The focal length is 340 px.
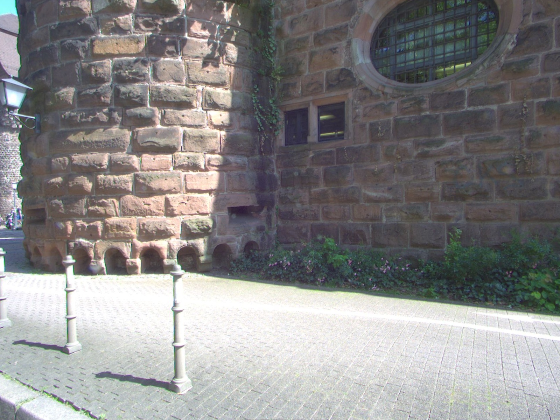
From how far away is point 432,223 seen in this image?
257 inches

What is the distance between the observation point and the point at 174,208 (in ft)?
22.1

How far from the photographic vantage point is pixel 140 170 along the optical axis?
671 cm

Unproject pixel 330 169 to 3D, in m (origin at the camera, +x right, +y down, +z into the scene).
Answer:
(1.07, -0.82, 7.37)

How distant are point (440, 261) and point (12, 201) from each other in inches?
1615

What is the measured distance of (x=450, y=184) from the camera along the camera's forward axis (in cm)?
640

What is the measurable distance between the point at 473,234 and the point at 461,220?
1.01 feet

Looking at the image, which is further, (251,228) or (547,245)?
(251,228)

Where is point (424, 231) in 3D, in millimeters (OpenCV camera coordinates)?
(2715, 386, 6582)

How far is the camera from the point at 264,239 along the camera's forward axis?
785 centimetres

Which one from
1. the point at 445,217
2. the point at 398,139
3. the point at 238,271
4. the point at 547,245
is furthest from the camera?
the point at 238,271

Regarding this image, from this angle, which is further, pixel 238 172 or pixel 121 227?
pixel 238 172

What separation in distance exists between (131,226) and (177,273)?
1.29m

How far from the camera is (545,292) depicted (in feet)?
15.8

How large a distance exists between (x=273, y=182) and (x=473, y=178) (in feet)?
13.1

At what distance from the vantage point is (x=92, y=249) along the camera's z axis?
6689 mm

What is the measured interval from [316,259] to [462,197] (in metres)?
2.81

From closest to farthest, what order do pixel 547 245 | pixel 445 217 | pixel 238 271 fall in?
pixel 547 245 → pixel 445 217 → pixel 238 271

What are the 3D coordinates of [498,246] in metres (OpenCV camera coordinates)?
(3.73, 0.60, 6.01)

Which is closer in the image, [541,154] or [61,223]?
[541,154]

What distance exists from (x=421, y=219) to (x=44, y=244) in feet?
25.3

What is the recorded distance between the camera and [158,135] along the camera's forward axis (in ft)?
21.9

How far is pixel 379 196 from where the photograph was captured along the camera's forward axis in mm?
6955
